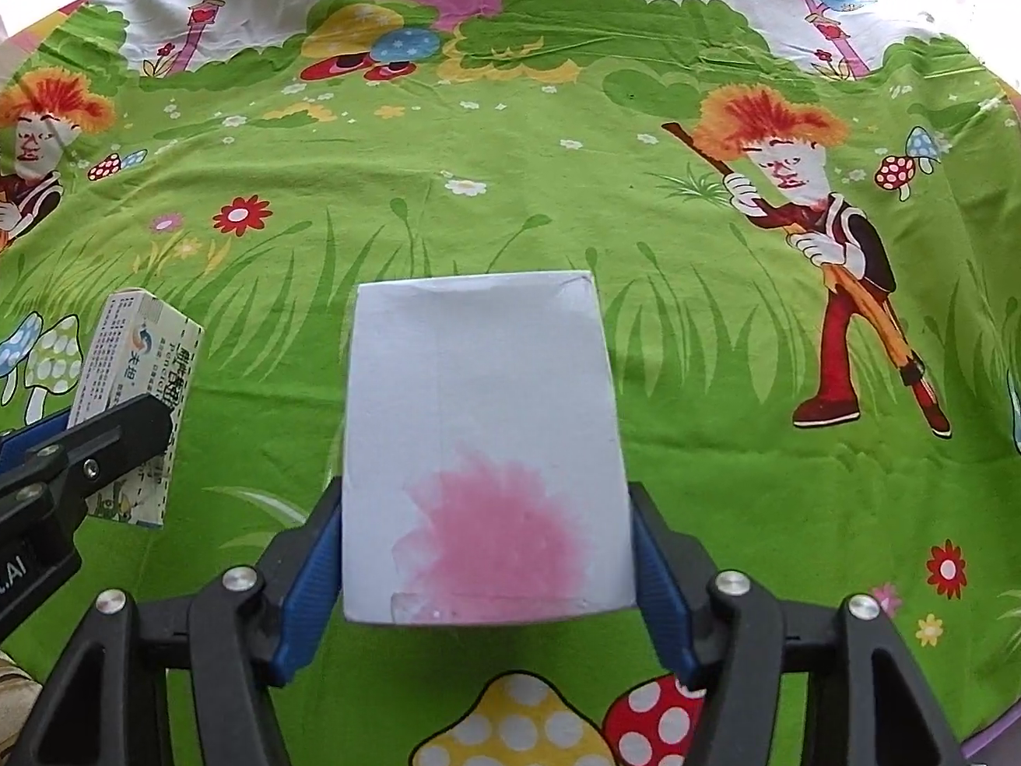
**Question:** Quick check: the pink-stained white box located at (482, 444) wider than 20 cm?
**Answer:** Nope.

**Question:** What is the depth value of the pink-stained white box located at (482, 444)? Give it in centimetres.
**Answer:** 10.8

